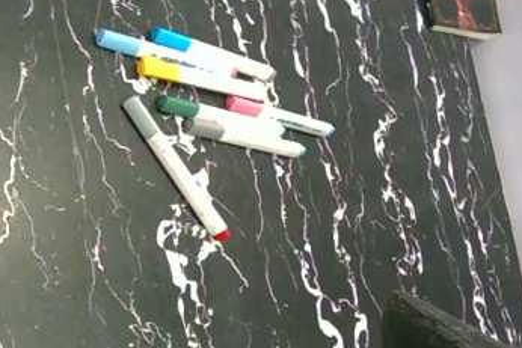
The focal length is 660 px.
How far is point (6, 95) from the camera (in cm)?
39.9
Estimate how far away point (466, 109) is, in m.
0.78
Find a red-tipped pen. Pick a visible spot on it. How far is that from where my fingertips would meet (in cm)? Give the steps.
Where the fingertips would meet: pixel (183, 292), depth ≈ 14.9 cm
Red-tipped pen: pixel (175, 166), depth ≈ 46.4 cm
Forward = object depth - fingertip depth = 46.4 - 14.9 = 31.5 cm
Right of the fingertips ≈ -0.9 cm
Down from the fingertips ≈ -4.9 cm
Distance = √(forward² + right² + down²) = √(31.5² + (-0.9)² + (-4.9)²) = 31.9 cm
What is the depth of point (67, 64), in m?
0.43
